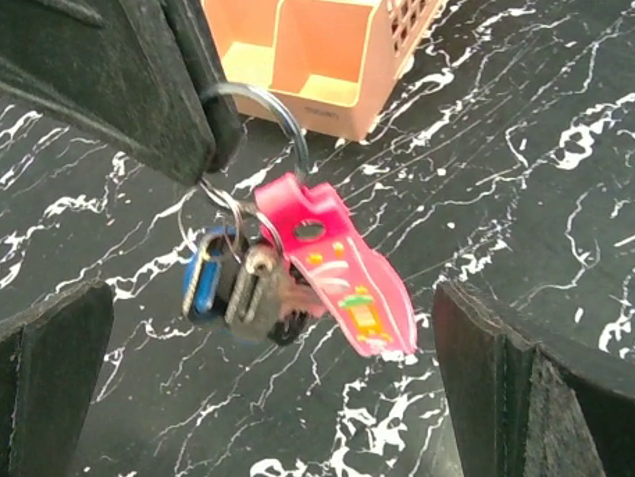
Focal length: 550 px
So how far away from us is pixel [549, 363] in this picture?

Approx. 0.088 m.

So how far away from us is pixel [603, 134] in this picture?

Approx. 0.407 m.

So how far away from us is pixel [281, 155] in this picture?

Approx. 0.471 m.

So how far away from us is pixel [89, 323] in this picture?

Approx. 0.130 m.

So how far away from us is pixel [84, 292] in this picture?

Approx. 0.127 m.

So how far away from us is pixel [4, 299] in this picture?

Approx. 0.461 m.

